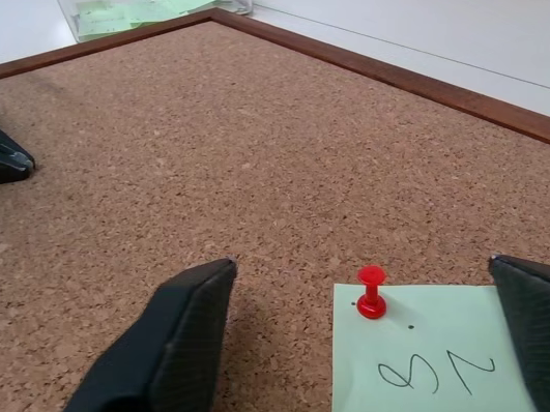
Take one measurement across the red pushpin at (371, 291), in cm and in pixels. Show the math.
Physical size ≈ 1.4 cm
Edge pixels: (371, 265), (371, 318)
Size in pixels = 318 - 265 = 53 px
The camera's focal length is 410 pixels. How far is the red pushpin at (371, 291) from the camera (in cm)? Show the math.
Depth = focal length × physical size / size in pixels = 410 × 1.4 / 53 = 10.8 cm
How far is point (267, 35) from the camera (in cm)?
26.4
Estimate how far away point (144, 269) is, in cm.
11.9
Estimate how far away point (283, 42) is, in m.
0.255
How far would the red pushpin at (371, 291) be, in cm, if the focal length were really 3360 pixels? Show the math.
Depth = focal length × physical size / size in pixels = 3360 × 1.4 / 53 = 88.8 cm
